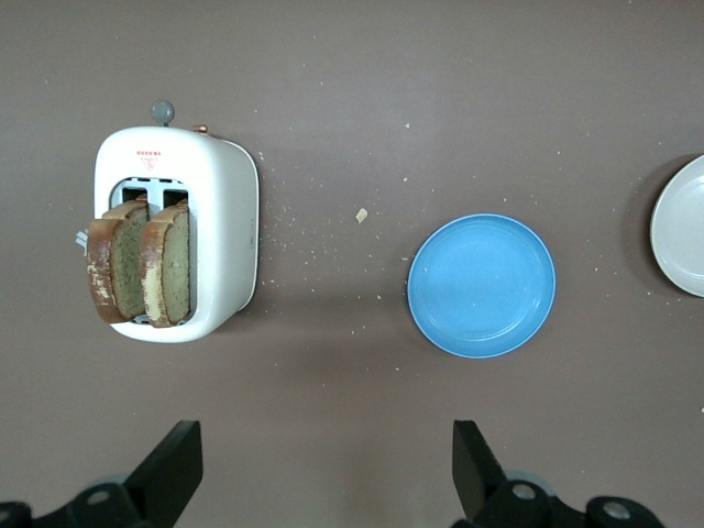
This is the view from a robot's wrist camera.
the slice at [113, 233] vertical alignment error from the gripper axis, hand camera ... up: 2.9 inches
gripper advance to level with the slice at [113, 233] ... 8.2 inches
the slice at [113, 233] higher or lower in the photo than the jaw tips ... higher
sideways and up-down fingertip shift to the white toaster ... left: 6.7 inches and up: 5.6 inches
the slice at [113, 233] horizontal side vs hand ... left
